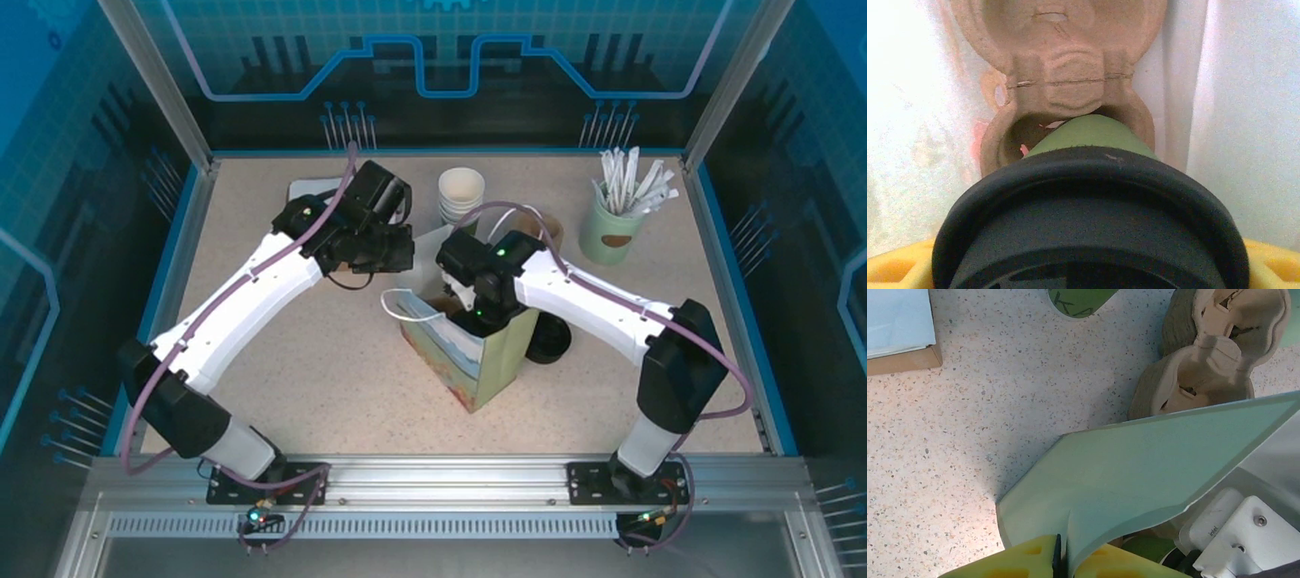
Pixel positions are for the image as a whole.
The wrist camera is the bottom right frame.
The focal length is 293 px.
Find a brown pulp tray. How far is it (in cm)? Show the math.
Location: (1210, 345)
Edge pixels: (1163, 328), (1257, 365)
Size in pixels = √((1257 - 1163)² + (365 - 328)²) = 101 px
Real size ≈ 10.3 cm
Depth = focal length · real size / size in pixels = 293 · 10.3 / 101 = 29.9 cm
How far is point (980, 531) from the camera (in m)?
0.314
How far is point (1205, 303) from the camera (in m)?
0.281
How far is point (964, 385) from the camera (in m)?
0.315
